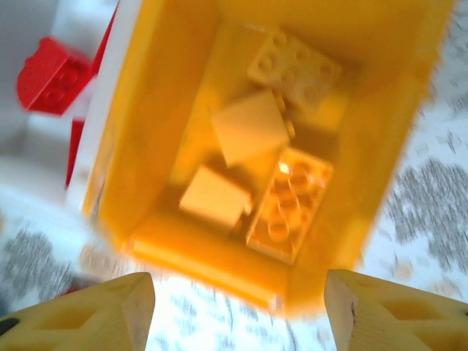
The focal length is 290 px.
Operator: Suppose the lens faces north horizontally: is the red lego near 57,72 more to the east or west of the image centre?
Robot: west
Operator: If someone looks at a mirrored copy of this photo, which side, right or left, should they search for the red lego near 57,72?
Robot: right
